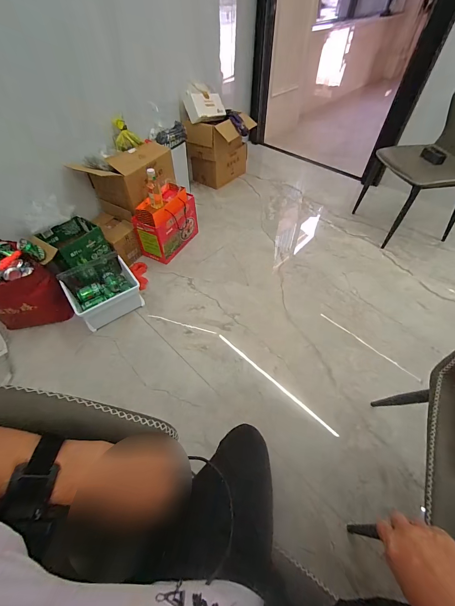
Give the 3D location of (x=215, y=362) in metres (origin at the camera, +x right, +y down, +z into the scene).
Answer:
(-0.057, 0.283, 1.233)

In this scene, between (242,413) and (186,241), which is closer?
(242,413)

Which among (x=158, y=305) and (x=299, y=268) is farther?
(x=299, y=268)

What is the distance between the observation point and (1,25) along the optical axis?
1017mm

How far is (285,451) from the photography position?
3.173ft

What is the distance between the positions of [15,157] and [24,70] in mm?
391

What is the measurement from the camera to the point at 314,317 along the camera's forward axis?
1325mm

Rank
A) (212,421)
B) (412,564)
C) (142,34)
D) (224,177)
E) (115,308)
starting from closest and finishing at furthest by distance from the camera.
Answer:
(412,564) < (212,421) < (115,308) < (142,34) < (224,177)

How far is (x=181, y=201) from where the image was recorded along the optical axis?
5.175ft

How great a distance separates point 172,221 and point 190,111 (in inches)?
36.16

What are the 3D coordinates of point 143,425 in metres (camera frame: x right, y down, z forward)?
(-0.112, 0.163, 0.344)

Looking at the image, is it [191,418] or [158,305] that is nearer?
[191,418]

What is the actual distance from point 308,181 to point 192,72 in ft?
4.088

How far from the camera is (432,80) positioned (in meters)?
1.877

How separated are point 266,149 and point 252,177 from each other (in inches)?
14.43

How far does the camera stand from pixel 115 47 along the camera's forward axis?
1456 mm

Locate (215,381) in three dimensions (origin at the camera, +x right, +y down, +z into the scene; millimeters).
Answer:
(-56, 359, 1181)

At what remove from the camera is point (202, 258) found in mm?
1652

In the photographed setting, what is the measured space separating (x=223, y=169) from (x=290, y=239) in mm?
897

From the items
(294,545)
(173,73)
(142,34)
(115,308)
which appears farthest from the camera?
(173,73)

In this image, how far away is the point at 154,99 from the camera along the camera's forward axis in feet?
5.625

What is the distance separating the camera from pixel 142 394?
1158mm

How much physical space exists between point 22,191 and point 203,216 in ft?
3.640
